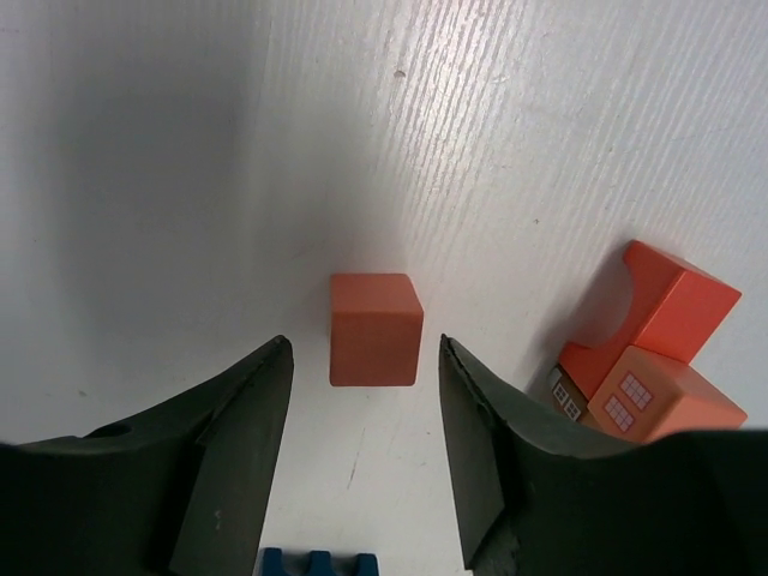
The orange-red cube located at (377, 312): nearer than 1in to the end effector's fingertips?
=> Yes
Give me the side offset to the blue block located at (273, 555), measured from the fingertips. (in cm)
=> 5.0 left
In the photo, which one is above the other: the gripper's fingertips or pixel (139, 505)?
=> The gripper's fingertips
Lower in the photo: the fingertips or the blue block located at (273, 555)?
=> The blue block located at (273, 555)
